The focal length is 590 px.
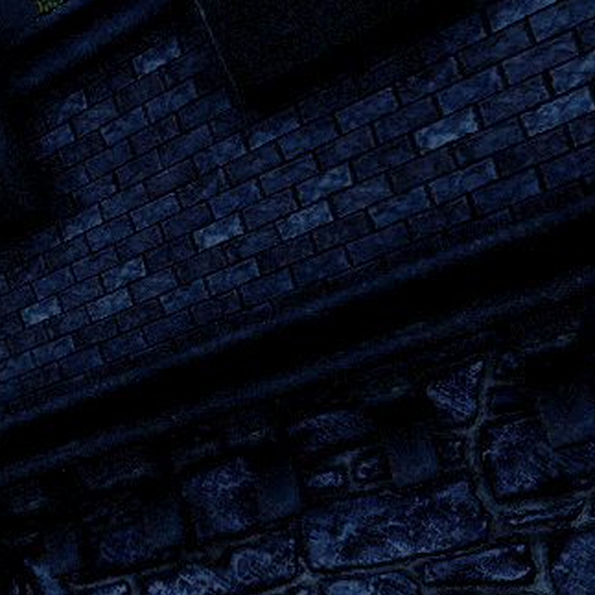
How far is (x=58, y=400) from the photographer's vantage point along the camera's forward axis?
4.17 meters

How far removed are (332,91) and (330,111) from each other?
11cm

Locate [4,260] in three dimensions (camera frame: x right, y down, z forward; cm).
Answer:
(-216, -25, 437)

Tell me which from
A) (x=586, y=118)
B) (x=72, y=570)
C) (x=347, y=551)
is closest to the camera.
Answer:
(x=586, y=118)

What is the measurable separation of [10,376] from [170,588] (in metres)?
2.09

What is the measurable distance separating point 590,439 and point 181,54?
11.5 ft

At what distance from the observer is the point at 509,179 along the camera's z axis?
3.38m

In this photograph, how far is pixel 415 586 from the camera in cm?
396

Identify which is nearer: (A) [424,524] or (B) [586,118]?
(B) [586,118]

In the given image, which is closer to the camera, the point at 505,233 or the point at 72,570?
the point at 505,233

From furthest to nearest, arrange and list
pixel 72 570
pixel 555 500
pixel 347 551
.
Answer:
pixel 72 570 → pixel 347 551 → pixel 555 500

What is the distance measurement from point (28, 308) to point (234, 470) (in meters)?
1.94

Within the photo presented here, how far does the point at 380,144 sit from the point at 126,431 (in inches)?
102

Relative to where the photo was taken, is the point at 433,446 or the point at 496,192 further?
the point at 433,446

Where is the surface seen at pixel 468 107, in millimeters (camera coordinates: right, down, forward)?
(951, -1029, 3453)

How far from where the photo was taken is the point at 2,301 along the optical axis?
4371mm

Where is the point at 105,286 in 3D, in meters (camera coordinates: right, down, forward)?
(-1.33, -0.05, 4.12)

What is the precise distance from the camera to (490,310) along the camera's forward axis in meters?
3.45

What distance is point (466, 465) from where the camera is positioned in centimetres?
388

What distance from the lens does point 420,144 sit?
3.52m

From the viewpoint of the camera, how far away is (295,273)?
373 cm

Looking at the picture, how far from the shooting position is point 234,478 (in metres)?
4.36

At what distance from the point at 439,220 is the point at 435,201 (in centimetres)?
11
